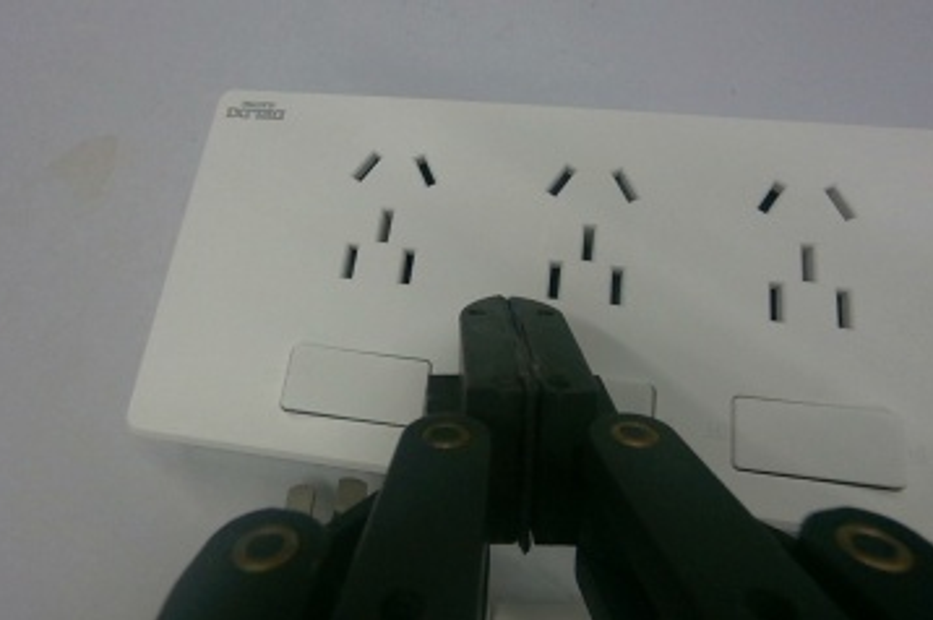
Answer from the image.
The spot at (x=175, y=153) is 0.0 cm above the table.
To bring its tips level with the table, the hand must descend 2.9 cm.
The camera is 13.8 cm above the table.
